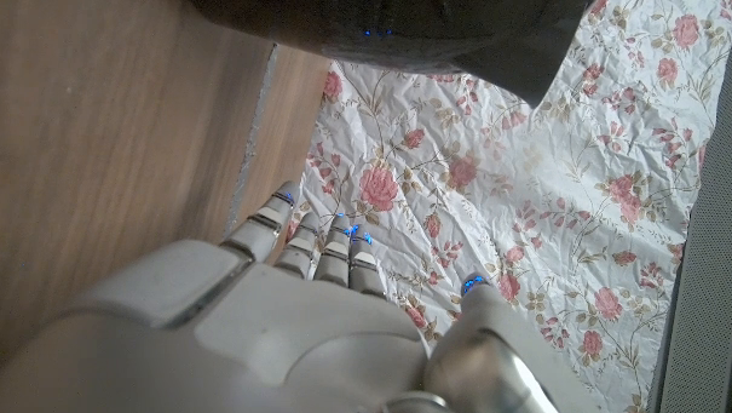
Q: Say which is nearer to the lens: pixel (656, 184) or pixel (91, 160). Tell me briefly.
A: pixel (91, 160)
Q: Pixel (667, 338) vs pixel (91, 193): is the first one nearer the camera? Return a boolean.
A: false
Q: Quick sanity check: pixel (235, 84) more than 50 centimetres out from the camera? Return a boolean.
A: false
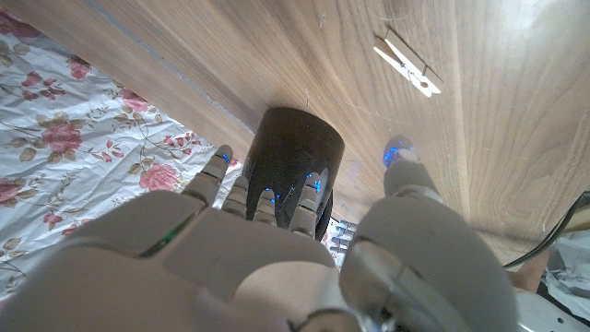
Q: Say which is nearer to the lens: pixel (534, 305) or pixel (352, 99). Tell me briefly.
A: pixel (352, 99)
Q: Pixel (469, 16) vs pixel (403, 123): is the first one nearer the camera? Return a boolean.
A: true
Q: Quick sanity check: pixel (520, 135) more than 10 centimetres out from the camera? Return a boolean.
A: true
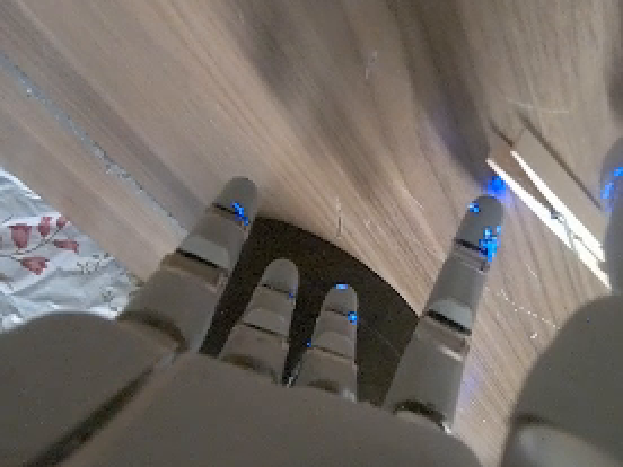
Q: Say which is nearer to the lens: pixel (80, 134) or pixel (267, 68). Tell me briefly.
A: pixel (267, 68)
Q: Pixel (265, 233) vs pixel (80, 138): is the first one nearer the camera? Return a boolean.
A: true
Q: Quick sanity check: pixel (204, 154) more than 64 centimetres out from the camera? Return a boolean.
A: false
